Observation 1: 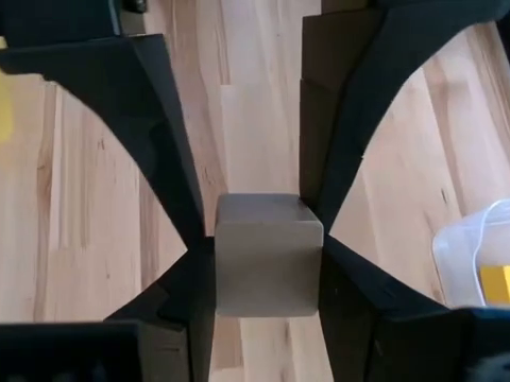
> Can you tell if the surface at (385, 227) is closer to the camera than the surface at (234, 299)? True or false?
false
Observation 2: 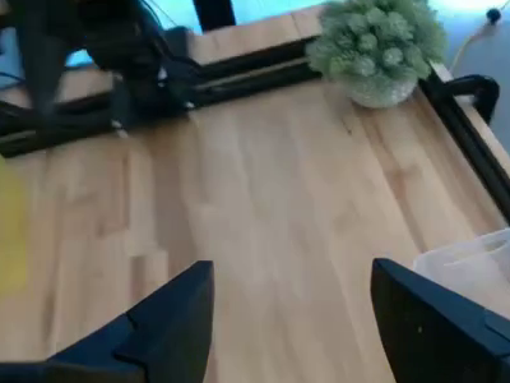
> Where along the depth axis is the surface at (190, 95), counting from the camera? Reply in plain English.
About 59.7 cm from the camera.
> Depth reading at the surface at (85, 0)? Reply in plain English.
Around 24.2 cm.
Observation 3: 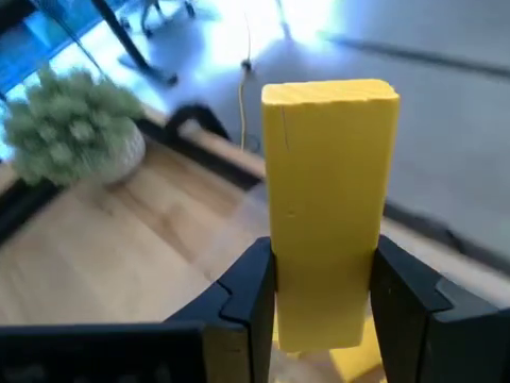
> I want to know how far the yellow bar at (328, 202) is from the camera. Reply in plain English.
It's about 8.6 cm away.
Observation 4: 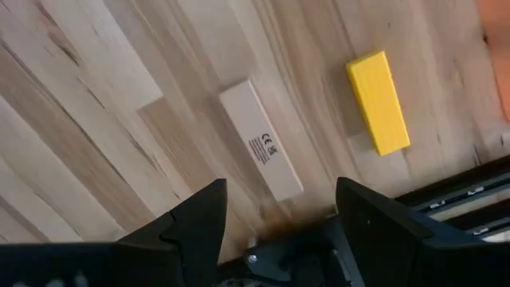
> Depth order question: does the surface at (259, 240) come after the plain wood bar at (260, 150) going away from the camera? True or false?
true
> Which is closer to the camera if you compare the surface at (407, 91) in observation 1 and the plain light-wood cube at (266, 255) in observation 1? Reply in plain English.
The plain light-wood cube at (266, 255) in observation 1 is nearer.
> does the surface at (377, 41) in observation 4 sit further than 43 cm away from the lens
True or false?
false
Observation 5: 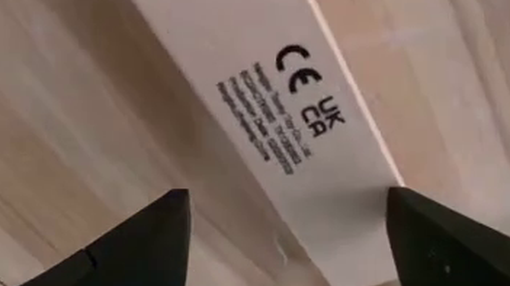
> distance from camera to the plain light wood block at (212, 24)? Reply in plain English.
Estimated at 9.1 cm.
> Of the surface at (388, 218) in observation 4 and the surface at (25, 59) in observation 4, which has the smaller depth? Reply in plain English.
The surface at (388, 218) in observation 4, I think.
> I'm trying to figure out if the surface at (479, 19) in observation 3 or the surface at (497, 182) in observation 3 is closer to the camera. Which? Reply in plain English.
The closer one is the surface at (497, 182) in observation 3.
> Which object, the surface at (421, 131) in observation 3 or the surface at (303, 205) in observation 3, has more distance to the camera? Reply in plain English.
Probably the surface at (421, 131) in observation 3.
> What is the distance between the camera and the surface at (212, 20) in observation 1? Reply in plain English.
Estimated at 39.4 cm.
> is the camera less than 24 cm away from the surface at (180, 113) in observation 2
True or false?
false
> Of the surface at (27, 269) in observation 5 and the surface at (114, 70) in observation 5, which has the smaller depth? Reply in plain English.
The surface at (114, 70) in observation 5 is closer to the camera.
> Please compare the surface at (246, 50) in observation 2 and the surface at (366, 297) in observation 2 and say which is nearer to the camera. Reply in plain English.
It looks like the surface at (366, 297) in observation 2 is nearer.
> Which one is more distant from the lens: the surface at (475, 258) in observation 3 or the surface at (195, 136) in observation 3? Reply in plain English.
The surface at (195, 136) in observation 3 is farther.
